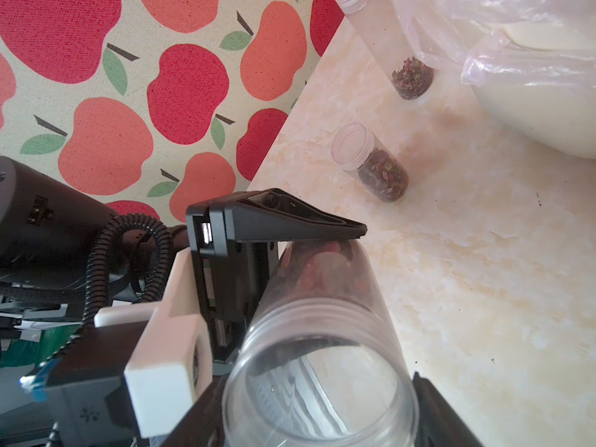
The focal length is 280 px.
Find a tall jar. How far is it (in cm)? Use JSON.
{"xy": [371, 16], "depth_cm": 32.1}
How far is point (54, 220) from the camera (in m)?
0.137
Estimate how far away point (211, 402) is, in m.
0.080
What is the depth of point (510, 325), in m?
0.285
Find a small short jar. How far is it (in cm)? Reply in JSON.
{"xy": [363, 157], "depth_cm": 32.3}
